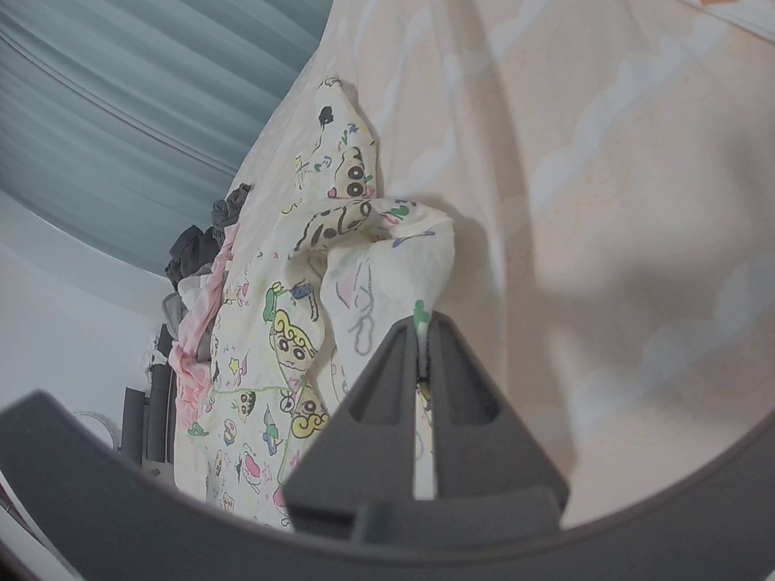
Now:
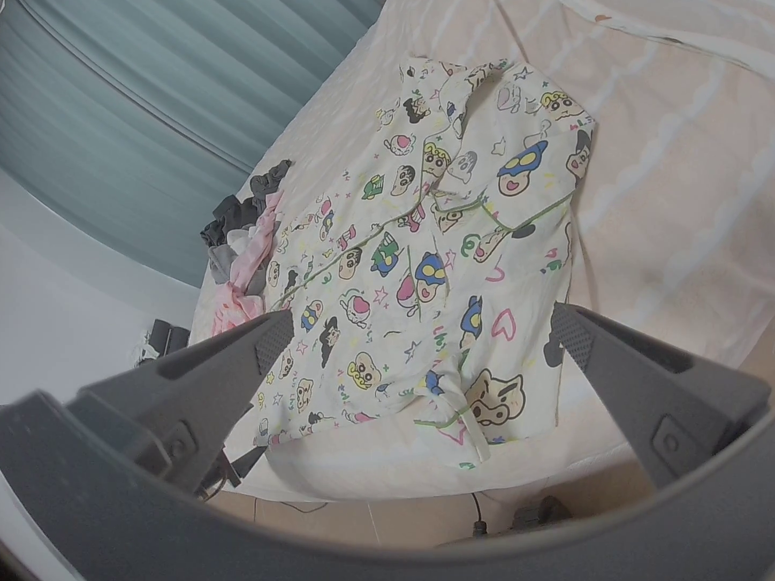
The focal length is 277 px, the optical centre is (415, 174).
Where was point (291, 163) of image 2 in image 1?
[249, 188]
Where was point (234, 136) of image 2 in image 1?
[216, 139]
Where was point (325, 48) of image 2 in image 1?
[300, 34]
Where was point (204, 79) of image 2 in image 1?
[177, 83]
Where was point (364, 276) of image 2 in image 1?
[260, 436]
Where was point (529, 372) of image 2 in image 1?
out of view
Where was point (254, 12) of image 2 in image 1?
[219, 4]
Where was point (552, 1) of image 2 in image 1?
out of view
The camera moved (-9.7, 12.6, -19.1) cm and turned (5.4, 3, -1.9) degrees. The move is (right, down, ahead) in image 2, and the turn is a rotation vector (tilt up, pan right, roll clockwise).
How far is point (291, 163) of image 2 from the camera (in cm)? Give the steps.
Same point in image 1: (249, 188)
Lens distortion: too large to triangulate
Depth by eye ≈ 90.9 cm
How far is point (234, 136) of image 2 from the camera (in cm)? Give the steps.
Same point in image 1: (216, 139)
Lens distortion: too large to triangulate
Depth by eye ≈ 157.0 cm
